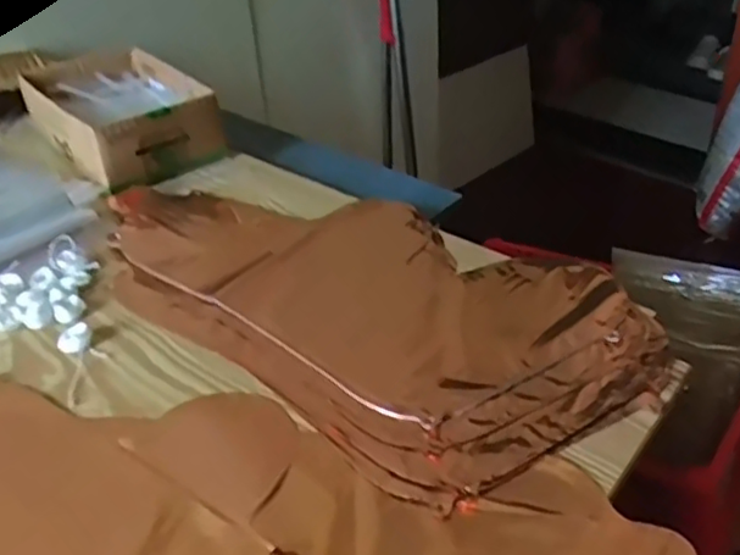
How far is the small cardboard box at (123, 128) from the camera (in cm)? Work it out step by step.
Edges: (45, 136), (212, 91)
Physical size ≈ 17.6 cm
Apparent size = √((212 - 45)² + (136 - 91)²) = 173 px
Focal length ≈ 730 px
Depth = focal length · physical size / apparent size = 730 · 17.6 / 173 = 74.3 cm
